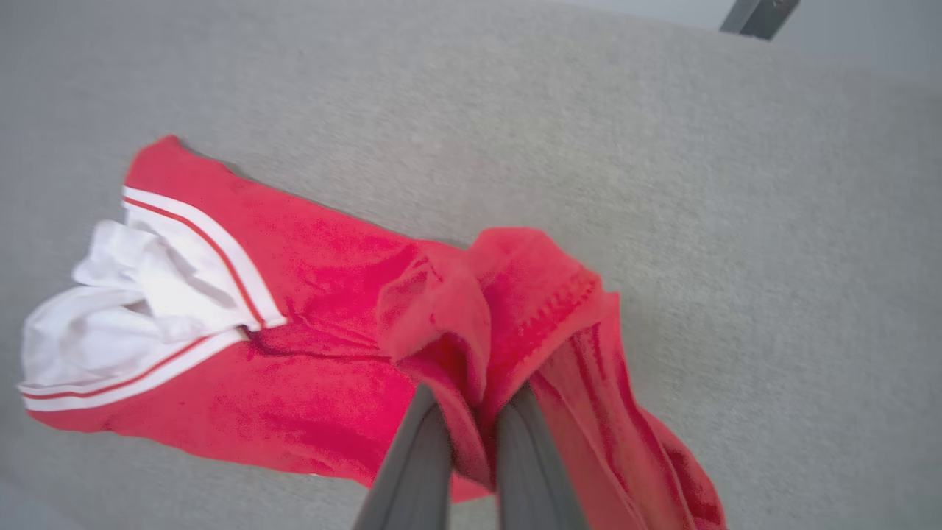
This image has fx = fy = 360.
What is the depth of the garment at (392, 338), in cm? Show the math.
Physical span ≈ 14.1 cm
Opposite edges: (364, 484), (412, 239)
Span in the image = √((412 - 364)² + (484 - 239)²) = 250 px
Depth = focal length × physical span / span in the image = 360 × 14.1 / 250 = 20.3 cm
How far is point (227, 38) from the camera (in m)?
0.30
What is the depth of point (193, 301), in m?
0.21
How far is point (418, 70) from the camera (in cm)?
27.5
